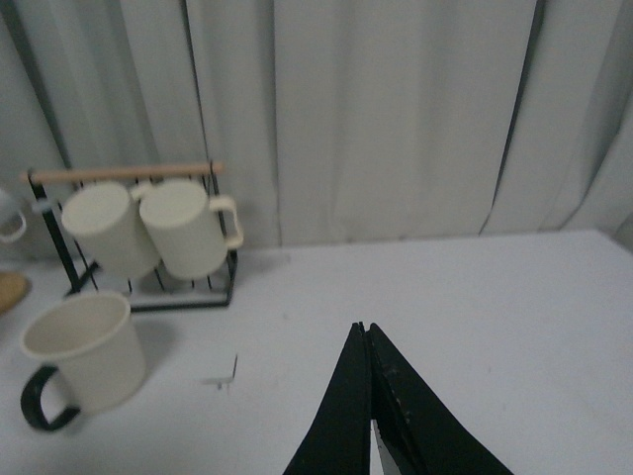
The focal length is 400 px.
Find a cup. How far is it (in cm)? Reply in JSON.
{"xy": [100, 341], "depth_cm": 34.3}
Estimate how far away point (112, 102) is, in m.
0.49
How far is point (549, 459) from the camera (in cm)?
33.4
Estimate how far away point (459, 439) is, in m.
0.06
